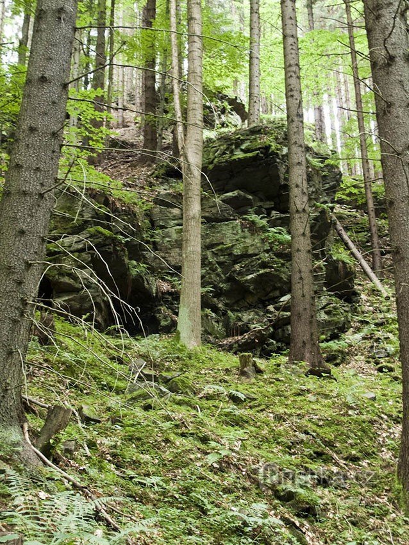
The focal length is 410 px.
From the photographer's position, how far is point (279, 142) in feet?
42.2

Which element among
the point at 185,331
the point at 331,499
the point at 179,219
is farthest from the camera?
the point at 179,219

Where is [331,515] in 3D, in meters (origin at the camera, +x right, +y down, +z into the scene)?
(1.29, 2.47, 4.14)

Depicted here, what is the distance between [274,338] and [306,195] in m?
3.73

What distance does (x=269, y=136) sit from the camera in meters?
12.8

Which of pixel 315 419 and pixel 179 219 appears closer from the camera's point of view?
pixel 315 419

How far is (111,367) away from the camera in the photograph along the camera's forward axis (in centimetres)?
262

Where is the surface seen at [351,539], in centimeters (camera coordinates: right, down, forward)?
(139, 253, 387)

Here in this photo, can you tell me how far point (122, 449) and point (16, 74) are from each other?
22.2 ft

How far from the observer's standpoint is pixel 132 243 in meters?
10.9

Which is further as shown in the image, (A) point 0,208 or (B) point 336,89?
(B) point 336,89

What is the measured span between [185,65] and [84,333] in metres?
25.3

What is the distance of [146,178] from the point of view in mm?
13484

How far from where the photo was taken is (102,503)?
112 inches

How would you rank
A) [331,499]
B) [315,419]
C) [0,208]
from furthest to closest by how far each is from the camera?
[315,419] > [331,499] > [0,208]

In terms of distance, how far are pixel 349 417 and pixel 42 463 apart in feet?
15.3

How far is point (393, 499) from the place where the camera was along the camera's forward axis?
14.7 ft

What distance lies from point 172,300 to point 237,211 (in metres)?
3.47

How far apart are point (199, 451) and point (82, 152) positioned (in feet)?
29.6

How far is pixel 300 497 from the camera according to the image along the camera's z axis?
422 centimetres

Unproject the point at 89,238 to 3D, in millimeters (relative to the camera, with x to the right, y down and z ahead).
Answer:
(-2877, -858, 10211)

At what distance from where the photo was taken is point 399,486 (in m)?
4.55
